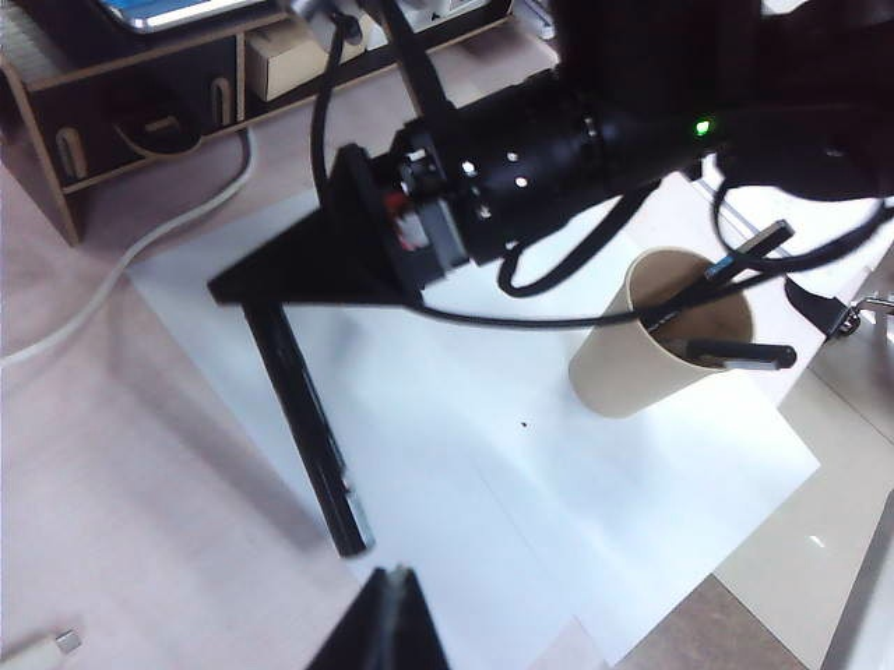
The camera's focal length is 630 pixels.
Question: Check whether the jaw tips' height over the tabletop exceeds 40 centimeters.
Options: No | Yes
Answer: No

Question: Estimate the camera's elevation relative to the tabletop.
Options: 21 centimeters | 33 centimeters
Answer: 33 centimeters

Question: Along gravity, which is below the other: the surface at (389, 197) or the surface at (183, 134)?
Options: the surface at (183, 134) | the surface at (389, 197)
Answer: the surface at (183, 134)

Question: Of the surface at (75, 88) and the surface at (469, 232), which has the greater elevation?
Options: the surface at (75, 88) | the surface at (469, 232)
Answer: the surface at (469, 232)

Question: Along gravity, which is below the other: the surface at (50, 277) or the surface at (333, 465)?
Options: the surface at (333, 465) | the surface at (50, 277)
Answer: the surface at (50, 277)

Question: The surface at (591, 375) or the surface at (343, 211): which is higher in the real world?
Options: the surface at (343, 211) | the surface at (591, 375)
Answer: the surface at (343, 211)

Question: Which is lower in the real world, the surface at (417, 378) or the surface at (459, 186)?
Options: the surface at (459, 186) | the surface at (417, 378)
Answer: the surface at (417, 378)

